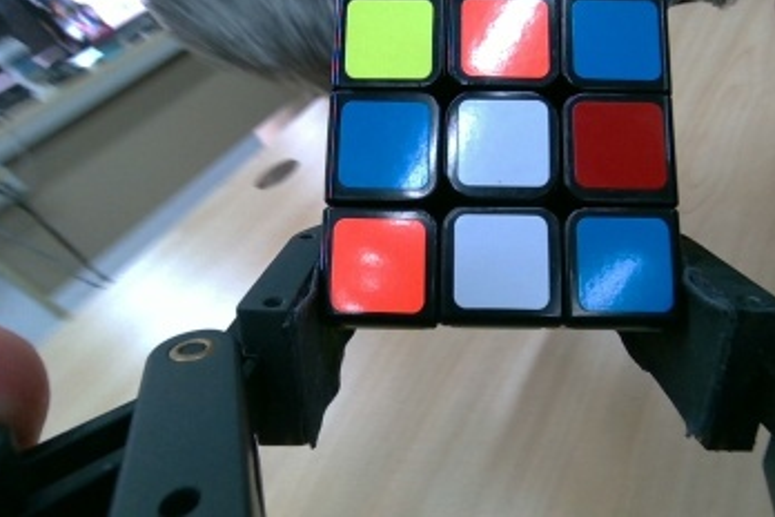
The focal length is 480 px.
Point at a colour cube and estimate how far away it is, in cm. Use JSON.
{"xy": [504, 226], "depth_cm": 8.4}
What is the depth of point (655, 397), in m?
0.185
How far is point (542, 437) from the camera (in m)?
0.191
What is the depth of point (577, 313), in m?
0.081
